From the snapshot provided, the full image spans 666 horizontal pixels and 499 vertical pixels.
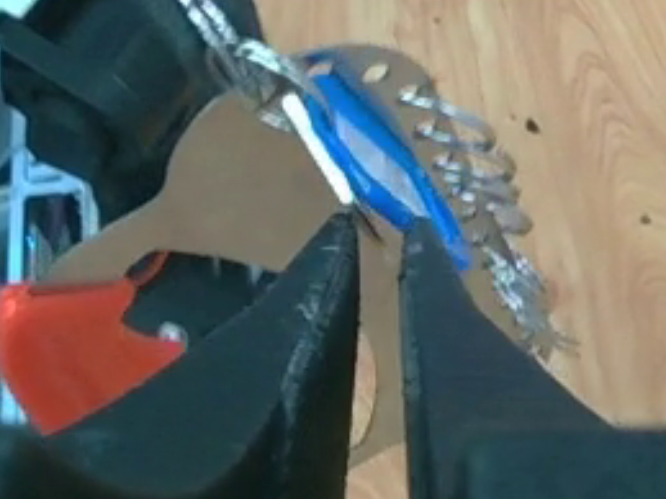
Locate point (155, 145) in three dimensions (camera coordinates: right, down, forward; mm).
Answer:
(-69, -42, 445)

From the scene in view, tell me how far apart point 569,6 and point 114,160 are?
25.6 centimetres

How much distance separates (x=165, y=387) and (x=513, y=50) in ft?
1.612

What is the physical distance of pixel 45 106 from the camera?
434 millimetres

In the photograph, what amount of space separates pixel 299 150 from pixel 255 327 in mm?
52

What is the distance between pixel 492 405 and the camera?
8.6 cm

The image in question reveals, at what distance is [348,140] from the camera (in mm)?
155

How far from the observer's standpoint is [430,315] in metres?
0.107

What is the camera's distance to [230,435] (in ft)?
0.263

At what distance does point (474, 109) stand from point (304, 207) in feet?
1.304

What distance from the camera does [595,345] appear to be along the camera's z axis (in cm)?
47.7

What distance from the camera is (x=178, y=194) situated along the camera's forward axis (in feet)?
0.532

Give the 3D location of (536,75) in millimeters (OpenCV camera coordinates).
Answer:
(103, -87, 547)

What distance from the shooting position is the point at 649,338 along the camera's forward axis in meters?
0.474

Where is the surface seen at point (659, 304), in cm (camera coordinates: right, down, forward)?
(14.3, 2.4, 48.0)

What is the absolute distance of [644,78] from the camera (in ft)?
1.753
